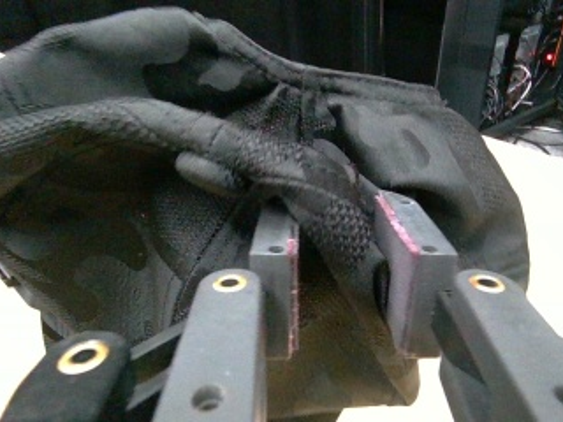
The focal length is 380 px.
Operator: Who's farther from the camera here, the spot at pixel 343,157 or the spot at pixel 484,334?
Robot: spot at pixel 343,157
Operator: The spot at pixel 440,143 and the spot at pixel 343,157: distance? I need it in centimeters. Number only.
Robot: 4.2
Operator: What's the distance to the spot at pixel 173,305 from the camera position? I need it in centimeters. Number only.
Robot: 11.7
Operator: Work out how far the spot at pixel 542,120 is from the camera's viewpoint. I need it in centimeters. Number only.
Robot: 161.6
